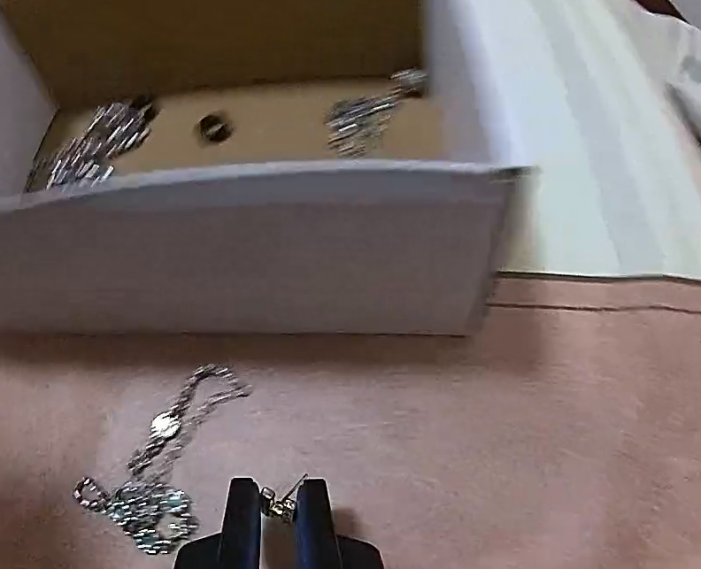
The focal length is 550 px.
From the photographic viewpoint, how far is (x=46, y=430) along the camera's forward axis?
148mm

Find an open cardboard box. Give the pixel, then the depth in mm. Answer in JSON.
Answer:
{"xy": [193, 251], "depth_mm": 121}

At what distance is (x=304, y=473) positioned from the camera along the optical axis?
5.52 inches

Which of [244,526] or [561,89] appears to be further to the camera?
[561,89]

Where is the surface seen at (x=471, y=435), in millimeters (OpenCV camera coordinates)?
(34, 40, 143)

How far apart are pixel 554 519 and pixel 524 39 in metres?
0.208

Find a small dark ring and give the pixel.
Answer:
(212,127)

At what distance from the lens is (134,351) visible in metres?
0.161

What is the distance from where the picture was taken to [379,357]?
15.6cm

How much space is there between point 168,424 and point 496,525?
0.097 metres

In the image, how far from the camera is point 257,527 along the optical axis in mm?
97

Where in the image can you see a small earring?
(281, 505)

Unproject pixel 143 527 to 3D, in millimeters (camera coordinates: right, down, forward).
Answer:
(-57, 67, 133)

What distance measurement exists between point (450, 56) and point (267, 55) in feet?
0.269

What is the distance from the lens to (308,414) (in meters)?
0.149

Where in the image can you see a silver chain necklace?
(157, 464)

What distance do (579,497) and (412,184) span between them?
0.097 m

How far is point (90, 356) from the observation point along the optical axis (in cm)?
16.1

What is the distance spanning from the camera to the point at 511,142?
10.0 centimetres

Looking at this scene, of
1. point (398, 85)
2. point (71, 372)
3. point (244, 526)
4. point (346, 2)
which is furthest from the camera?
point (398, 85)
